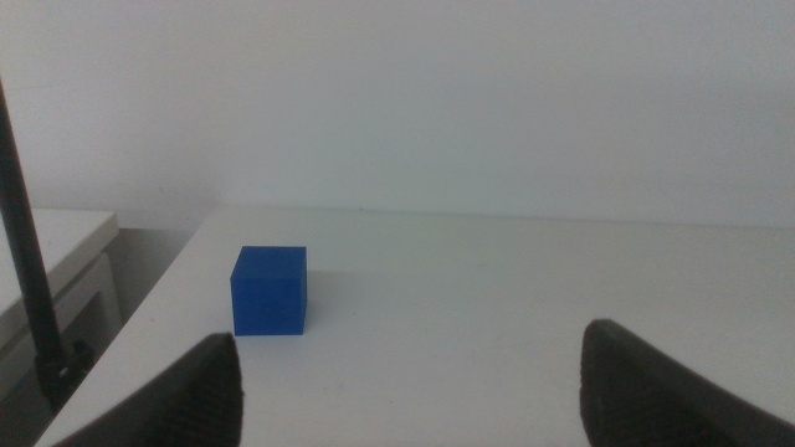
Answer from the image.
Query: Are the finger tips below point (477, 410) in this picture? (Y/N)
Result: N
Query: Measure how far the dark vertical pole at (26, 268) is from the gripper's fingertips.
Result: ~43.9 cm
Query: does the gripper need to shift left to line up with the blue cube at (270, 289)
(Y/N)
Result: Y
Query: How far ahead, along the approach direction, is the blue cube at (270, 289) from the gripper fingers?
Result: ~27.2 cm
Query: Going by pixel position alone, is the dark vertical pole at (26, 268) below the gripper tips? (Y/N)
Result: N
